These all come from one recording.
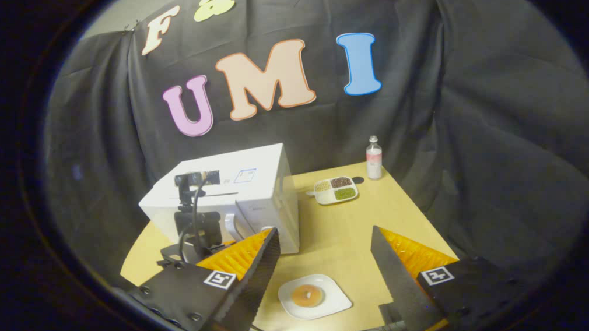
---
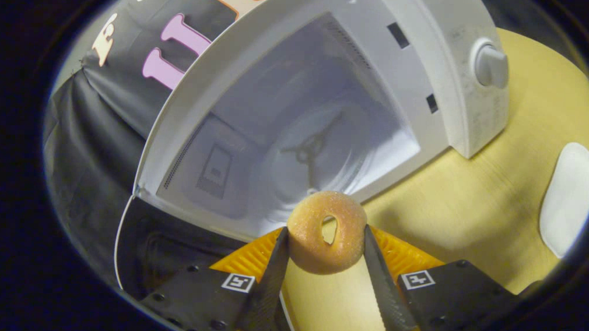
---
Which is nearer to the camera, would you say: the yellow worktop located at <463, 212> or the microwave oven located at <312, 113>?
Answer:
The yellow worktop
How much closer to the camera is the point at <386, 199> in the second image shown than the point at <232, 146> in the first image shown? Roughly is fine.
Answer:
24 inches
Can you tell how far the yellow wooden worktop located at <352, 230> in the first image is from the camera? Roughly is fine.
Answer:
19 inches
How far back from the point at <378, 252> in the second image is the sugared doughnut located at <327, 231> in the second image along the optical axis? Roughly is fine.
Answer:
6 inches
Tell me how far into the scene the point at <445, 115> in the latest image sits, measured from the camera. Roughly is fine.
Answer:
5 inches
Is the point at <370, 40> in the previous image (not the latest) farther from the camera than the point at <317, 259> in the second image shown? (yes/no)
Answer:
Yes
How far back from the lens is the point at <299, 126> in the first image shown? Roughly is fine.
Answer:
30 inches
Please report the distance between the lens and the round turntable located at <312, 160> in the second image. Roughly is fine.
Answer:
11 inches
